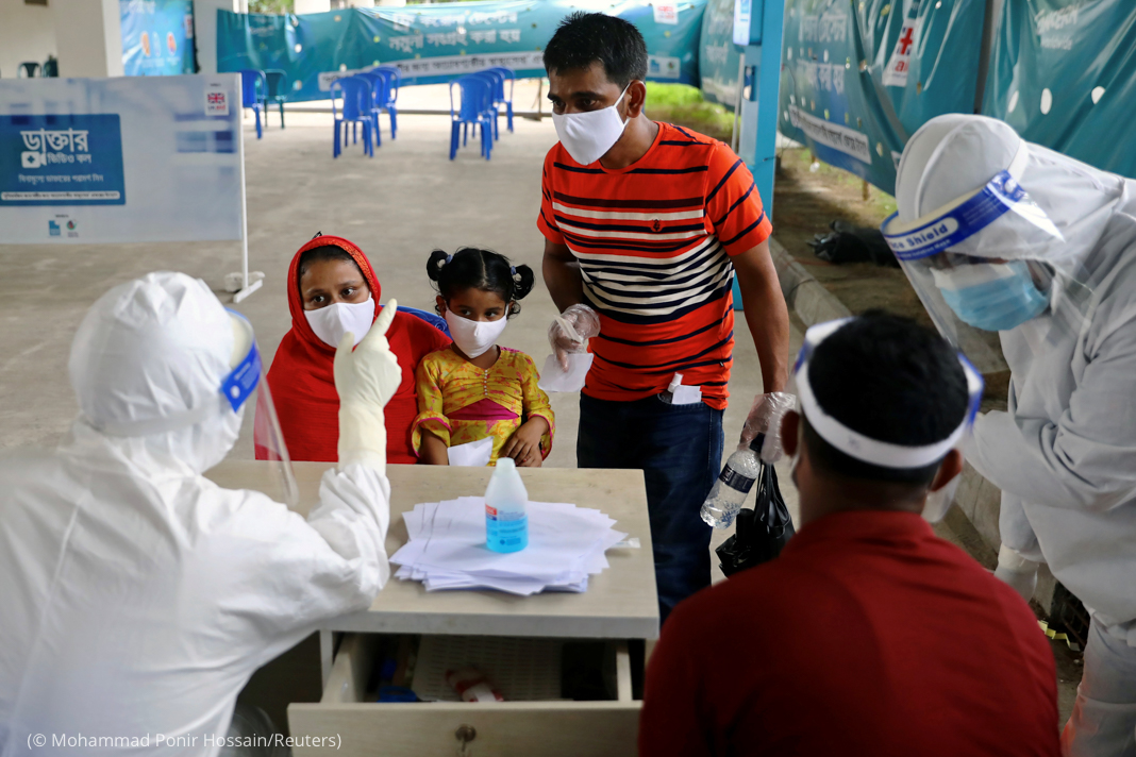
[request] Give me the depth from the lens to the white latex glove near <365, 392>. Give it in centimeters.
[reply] 173.5 cm
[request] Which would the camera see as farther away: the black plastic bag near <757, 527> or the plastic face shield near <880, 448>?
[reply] the black plastic bag
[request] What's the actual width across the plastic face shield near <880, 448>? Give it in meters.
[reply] 0.194 m
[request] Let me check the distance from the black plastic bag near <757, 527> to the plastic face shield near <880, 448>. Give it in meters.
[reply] 0.883 m
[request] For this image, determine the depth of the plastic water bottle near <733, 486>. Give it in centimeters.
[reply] 209.7 cm
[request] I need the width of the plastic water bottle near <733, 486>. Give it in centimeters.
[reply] 5.7 cm
